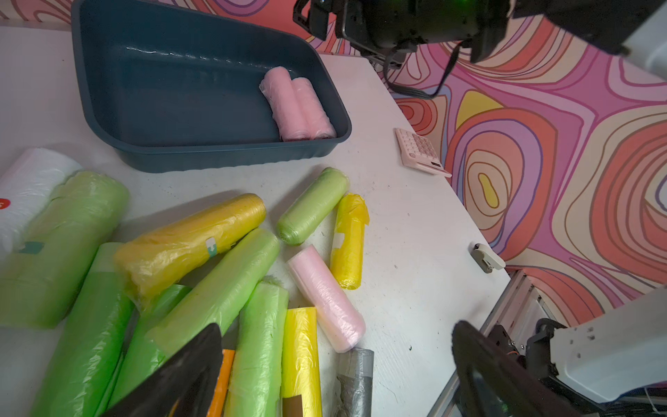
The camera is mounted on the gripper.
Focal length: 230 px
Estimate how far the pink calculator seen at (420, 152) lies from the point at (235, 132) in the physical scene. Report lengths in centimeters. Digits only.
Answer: 42.6
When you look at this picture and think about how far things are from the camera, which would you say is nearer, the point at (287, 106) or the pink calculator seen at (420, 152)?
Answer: point at (287, 106)
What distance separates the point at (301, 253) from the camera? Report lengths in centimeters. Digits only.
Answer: 31.1
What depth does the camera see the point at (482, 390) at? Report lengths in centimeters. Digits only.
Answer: 8.0
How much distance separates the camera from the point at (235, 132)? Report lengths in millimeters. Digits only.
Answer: 389
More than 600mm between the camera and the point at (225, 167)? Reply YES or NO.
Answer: NO
